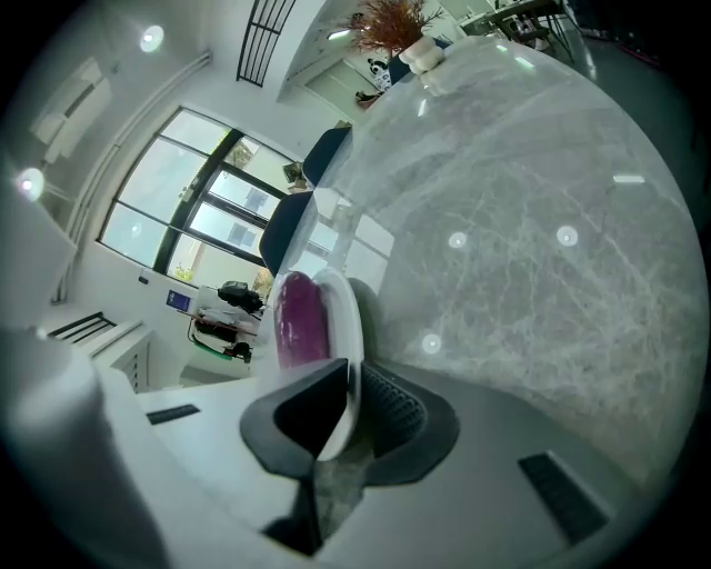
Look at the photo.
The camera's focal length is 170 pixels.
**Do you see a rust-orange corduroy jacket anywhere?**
nope

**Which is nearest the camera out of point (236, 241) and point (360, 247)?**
point (360, 247)

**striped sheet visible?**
nope

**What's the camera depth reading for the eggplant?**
140 millimeters

